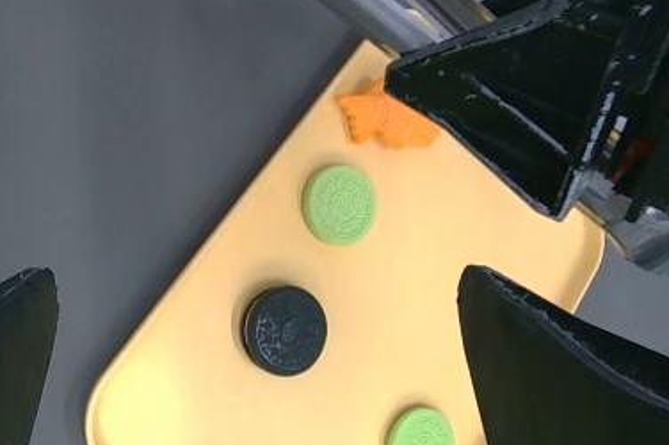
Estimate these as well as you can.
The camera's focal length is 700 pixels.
To push the yellow tray at 203,435 off the farther of the photo's left and right edges, which side of it do I poke, right or left?
Answer: left
For someone standing in front of the camera and facing it, is the yellow tray at 203,435 to their right or left?
Answer: right
